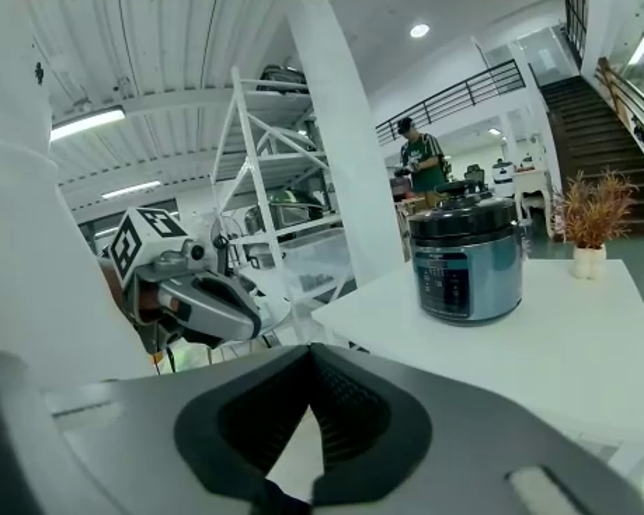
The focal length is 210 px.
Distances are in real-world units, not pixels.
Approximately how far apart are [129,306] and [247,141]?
3.481ft

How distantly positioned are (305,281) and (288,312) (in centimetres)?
36.4

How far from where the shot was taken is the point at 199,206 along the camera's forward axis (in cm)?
470.8

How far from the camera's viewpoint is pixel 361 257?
123.4 cm

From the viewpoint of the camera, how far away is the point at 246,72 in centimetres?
183.4

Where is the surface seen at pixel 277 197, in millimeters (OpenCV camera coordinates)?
(-262, -352, 1189)

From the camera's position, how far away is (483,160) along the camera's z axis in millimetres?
4828

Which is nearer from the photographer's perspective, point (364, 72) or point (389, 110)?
point (364, 72)

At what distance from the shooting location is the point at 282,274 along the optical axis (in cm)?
111.3

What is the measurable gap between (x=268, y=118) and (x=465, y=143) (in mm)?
6267

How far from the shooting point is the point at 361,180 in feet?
3.668

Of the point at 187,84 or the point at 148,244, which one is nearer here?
the point at 148,244

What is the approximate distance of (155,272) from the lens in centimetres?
17.7

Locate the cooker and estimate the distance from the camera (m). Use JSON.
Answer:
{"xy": [467, 260], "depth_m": 0.339}

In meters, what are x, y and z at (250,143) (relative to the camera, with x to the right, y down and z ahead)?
(-0.372, -0.592, 0.984)

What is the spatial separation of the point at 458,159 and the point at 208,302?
725.8 centimetres

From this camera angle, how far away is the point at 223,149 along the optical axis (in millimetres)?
1648

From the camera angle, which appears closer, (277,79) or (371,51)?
(277,79)
